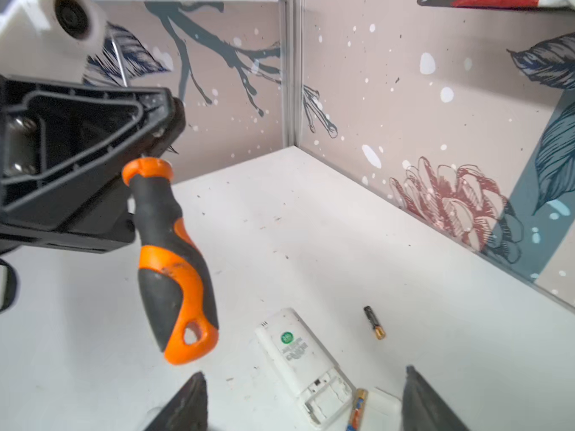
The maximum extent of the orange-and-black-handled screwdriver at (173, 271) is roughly 79 mm.
